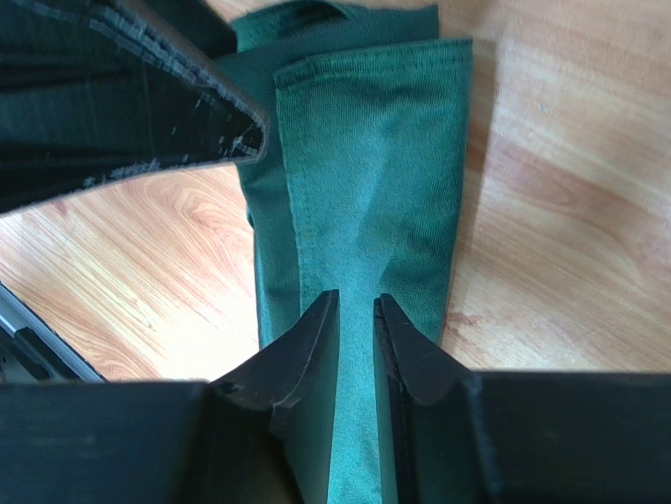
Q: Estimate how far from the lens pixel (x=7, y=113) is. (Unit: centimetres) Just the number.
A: 8.4
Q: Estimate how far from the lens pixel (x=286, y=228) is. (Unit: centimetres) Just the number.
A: 17.5
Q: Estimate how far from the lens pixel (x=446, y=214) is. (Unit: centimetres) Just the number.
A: 15.5
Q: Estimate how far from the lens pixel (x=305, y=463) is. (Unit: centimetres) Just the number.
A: 6.8
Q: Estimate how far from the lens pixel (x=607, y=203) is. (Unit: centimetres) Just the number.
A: 13.5
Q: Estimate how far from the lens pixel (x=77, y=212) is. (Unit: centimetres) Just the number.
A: 29.1
